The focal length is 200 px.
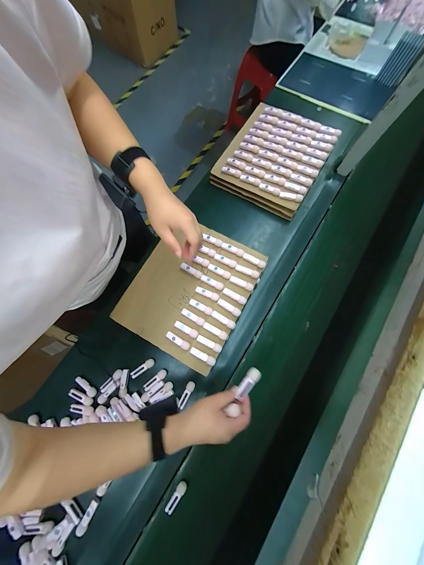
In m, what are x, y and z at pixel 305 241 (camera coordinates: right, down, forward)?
(0.293, -0.129, 0.616)

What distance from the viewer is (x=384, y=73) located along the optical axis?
0.72 m

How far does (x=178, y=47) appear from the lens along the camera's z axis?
6.188ft

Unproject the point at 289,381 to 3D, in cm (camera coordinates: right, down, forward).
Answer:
(20.2, 25.9, 51.5)

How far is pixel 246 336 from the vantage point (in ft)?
1.80

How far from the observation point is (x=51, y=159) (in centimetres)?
20.7

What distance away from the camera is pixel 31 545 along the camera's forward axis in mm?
426

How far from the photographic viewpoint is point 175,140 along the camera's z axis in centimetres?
167.2

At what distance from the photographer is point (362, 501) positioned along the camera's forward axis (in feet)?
0.31

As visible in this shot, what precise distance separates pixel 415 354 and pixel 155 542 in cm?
90.4

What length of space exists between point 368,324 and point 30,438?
0.83 meters

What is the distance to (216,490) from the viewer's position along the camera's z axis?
0.74 m

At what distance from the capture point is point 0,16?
15.0cm

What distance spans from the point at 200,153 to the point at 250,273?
149.7 centimetres

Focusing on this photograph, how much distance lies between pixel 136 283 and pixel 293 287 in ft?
1.49

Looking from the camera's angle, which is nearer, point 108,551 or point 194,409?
point 194,409

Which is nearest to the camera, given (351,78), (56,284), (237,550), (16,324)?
(16,324)

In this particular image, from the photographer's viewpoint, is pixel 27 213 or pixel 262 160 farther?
pixel 262 160

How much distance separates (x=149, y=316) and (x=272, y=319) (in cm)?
34.1

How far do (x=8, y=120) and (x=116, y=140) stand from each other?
7.40 inches

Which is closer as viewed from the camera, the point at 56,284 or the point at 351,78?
the point at 56,284

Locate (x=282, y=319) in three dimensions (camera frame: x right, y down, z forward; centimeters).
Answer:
(20.2, 10.5, 56.2)

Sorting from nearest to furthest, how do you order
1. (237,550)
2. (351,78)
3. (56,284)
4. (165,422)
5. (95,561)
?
(56,284) → (165,422) → (95,561) → (237,550) → (351,78)
